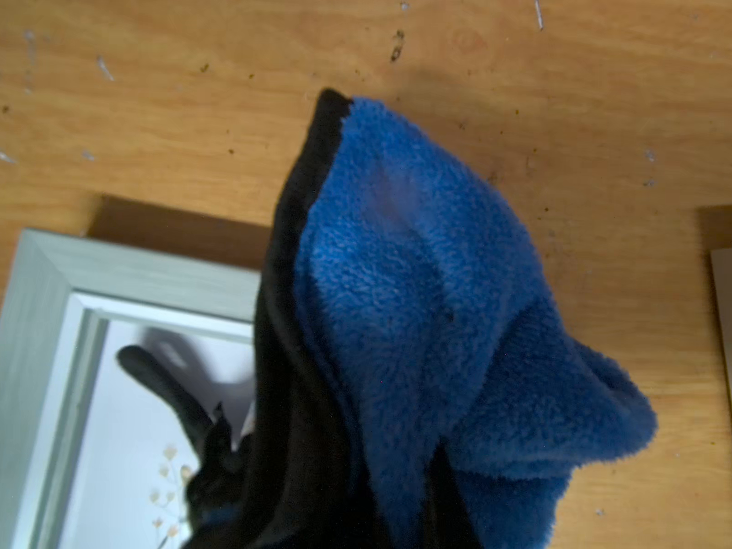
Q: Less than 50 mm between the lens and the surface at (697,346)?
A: no
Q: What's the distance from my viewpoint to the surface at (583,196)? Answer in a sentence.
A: The distance from the camera to the surface at (583,196) is 125 mm.
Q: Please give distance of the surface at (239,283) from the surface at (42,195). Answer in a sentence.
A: The surface at (239,283) and the surface at (42,195) are 88 mm apart.
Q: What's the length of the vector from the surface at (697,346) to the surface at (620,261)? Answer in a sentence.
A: The surface at (697,346) and the surface at (620,261) sit about 46 mm from each other.
